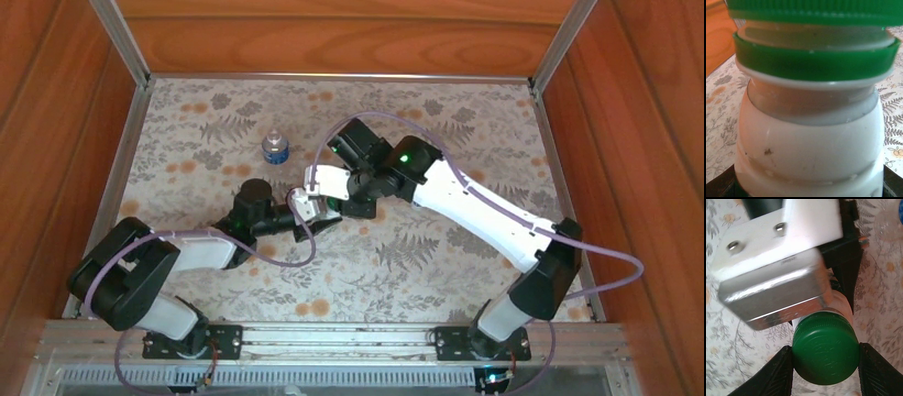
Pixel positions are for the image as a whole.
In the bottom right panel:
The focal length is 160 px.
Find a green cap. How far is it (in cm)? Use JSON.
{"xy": [825, 353], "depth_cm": 8.9}
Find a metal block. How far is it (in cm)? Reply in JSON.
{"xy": [772, 295], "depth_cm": 5.7}
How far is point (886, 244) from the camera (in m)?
0.333
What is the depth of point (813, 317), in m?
0.094
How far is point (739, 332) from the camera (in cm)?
27.4
